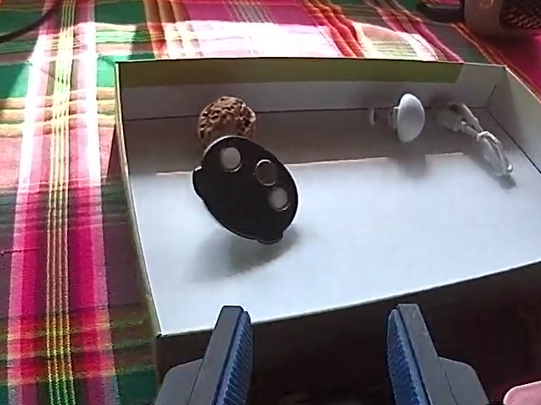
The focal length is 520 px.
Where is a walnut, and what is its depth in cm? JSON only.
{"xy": [222, 117], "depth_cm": 22.3}
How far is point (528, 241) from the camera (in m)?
0.253
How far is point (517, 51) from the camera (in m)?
0.449
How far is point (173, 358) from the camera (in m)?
0.144
